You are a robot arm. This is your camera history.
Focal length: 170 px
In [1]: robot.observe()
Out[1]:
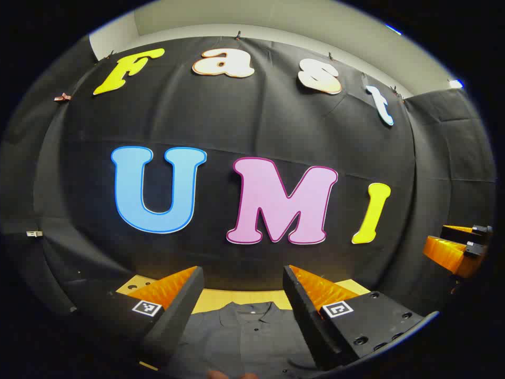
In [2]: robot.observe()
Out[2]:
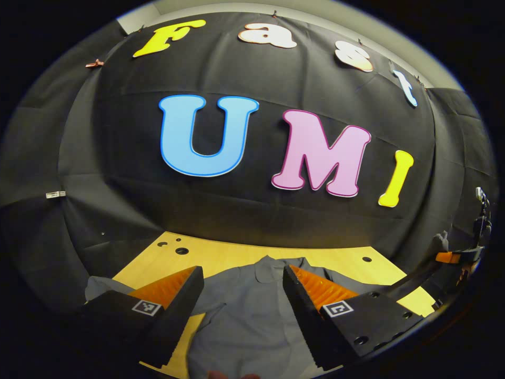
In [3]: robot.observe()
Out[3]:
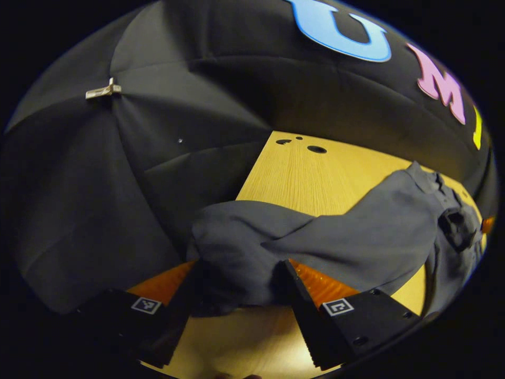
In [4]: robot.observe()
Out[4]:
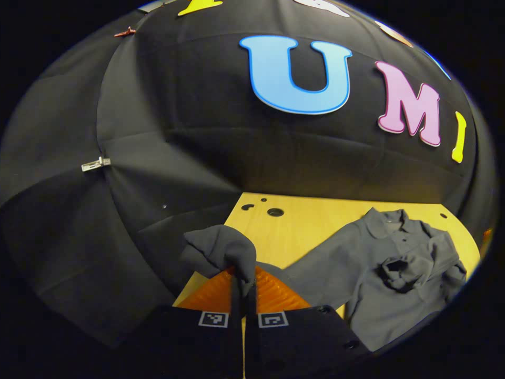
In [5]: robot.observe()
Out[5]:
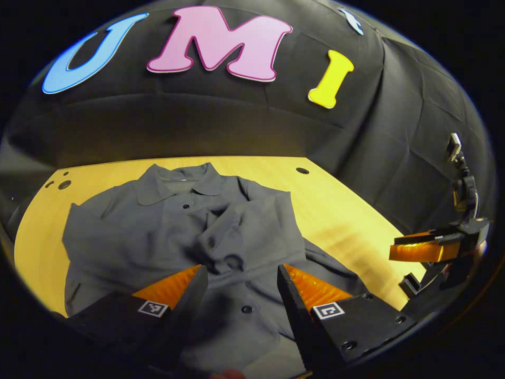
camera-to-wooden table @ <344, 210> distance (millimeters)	418
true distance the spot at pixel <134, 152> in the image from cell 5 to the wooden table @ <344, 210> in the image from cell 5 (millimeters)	678
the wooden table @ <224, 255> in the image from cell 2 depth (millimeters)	605
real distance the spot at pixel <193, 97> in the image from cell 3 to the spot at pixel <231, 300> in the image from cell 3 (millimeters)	517
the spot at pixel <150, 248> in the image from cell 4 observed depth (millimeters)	489
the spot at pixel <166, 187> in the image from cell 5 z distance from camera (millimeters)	376
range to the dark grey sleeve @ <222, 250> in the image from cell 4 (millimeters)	135
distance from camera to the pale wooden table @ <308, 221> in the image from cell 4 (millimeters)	478
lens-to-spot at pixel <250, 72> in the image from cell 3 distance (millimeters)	366
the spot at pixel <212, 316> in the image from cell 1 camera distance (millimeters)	406
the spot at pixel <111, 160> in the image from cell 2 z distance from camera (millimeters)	509
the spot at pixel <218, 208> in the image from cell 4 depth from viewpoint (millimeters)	660
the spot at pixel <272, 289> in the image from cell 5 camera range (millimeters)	189
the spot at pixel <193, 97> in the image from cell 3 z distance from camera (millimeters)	394
